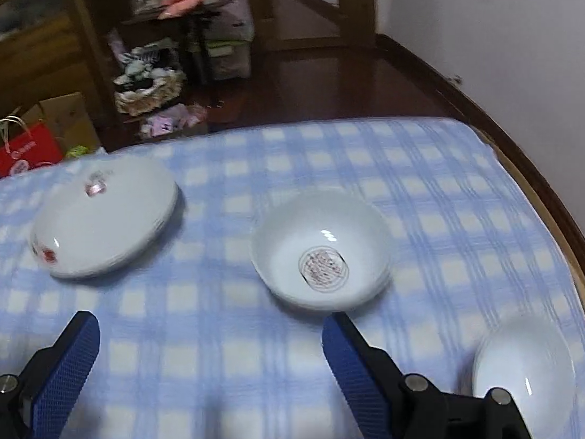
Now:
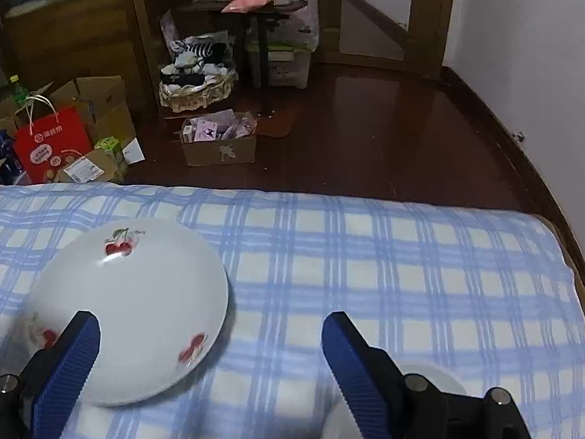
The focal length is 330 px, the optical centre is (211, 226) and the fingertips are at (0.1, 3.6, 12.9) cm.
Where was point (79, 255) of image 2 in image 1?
[64, 200]
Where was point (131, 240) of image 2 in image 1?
[104, 180]
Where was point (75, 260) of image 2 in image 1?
[63, 204]
